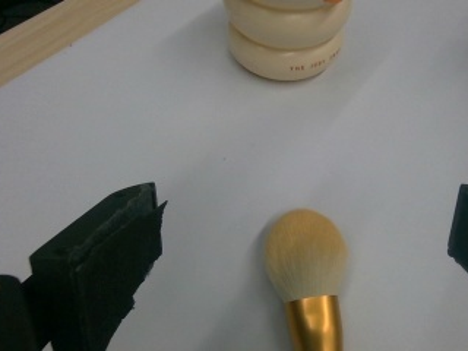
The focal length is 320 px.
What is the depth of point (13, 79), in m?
0.269
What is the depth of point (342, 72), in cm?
28.6
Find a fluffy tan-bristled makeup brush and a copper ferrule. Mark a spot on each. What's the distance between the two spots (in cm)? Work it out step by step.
Fluffy tan-bristled makeup brush: pixel (304, 244), depth ≈ 17.2 cm
Copper ferrule: pixel (313, 316), depth ≈ 16.1 cm
Gap across the image ≈ 3.4 cm
Depth gap = 17.2 - 16.1 = 1.1 cm
Total distance = sqrt(gap across the image^2 + depth gap^2) = sqrt(3.4^2 + 1.1^2) = 3.6 cm
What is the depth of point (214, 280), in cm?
19.1
